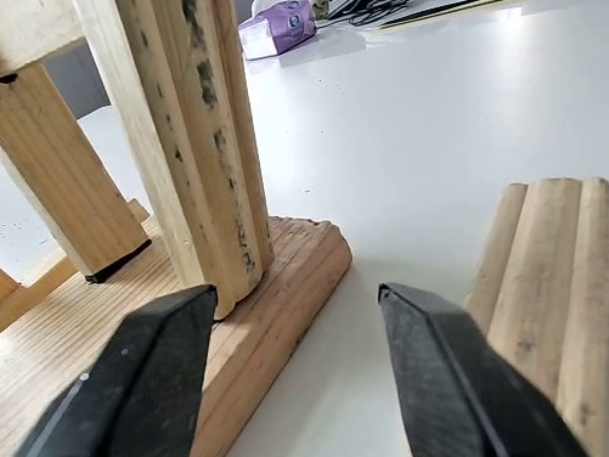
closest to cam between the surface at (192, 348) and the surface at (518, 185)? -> the surface at (192, 348)
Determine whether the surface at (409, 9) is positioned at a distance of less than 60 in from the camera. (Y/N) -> Y
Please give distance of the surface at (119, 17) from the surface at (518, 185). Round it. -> about 6 in
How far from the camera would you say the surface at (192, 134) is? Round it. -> about 4 in
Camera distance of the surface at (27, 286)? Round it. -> about 8 in
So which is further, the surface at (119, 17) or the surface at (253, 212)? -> the surface at (253, 212)
